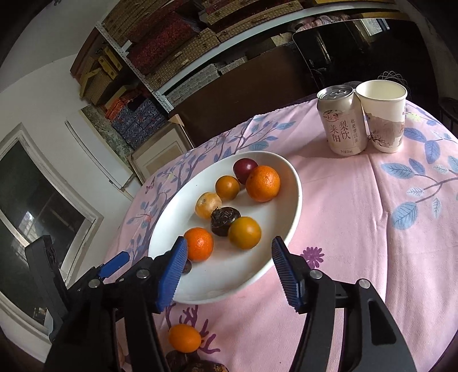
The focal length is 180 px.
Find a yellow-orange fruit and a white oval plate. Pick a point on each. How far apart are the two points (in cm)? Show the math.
Yellow-orange fruit: at (245, 232), depth: about 19.0 cm
White oval plate: at (283, 177), depth: about 22.3 cm
Offset in the image plane: about 8.4 cm
Depth offset = 22.3 - 19.0 = 3.3 cm
Total distance = sqrt(offset in the image plane^2 + depth offset^2) = sqrt(8.4^2 + 3.3^2) = 9.0 cm
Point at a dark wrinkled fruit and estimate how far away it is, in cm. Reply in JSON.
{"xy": [225, 217], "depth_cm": 22.5}
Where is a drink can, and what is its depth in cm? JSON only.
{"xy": [341, 120], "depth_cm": 17.4}
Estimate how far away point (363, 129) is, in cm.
17.6
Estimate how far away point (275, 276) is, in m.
0.17
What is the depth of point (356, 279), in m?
0.11
